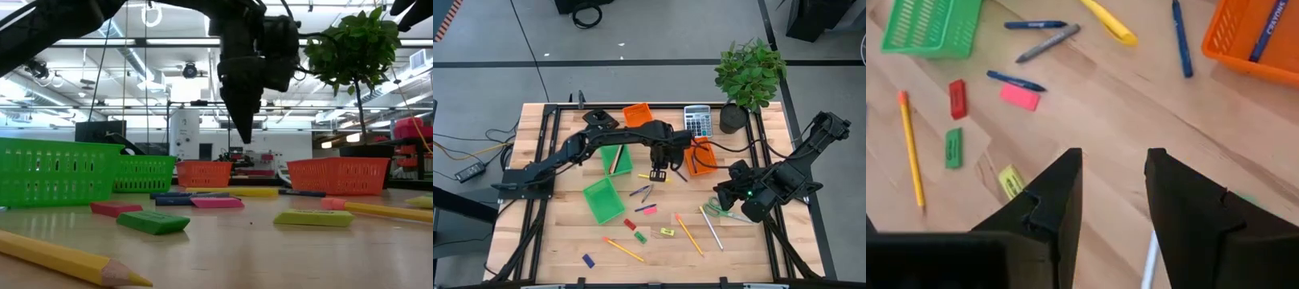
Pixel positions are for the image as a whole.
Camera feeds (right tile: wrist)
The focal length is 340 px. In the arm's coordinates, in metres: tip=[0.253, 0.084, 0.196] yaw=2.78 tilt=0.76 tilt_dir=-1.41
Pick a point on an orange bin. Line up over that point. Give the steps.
Orange bin: pixel (1229, 12)
Spot straight below the gripper: (1203, 187)
Gap right in the image ~ 0.038 m
Gap up in the image ~ 0.142 m
Image right, in the arm's axes = (cos(yaw), sin(yaw)) = (cos(2.78), sin(2.78)) = (-0.935, 0.354)
Image up, in the arm's axes = (-sin(yaw), cos(yaw)) = (-0.354, -0.935)
Move = gap right * image right + gap up * image up = 0.038 * (-0.935, 0.354) + 0.142 * (-0.354, -0.935) = (-0.086, -0.119) m
Target = tip + move = (0.253, 0.084) + (-0.086, -0.119) = (0.167, -0.035) m
Distance to move = sqrt((-0.086)**2 + (-0.119)**2) = 0.147 m
Lined up before moving (within 0.02 m)? 0.147 >= 0.02, so no
